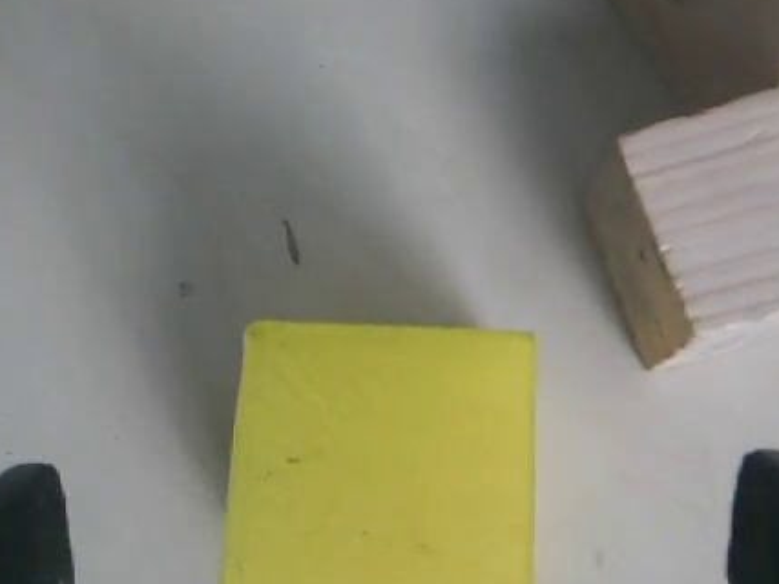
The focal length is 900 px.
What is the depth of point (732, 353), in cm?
23.8
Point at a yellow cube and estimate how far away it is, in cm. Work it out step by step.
Pixel: (382, 517)
Opposite edges: (232, 472), (533, 492)
Apparent size = sqrt((533 - 232)^2 + (492 - 472)^2) = 302 px
True size ≈ 5.9 cm
Distance = focal length * true size / apparent size = 900 * 5.9 / 302 = 17.6 cm
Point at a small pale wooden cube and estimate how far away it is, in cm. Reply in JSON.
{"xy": [743, 218], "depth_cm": 19.6}
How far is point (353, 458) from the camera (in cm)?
17.8
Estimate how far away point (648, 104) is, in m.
0.26
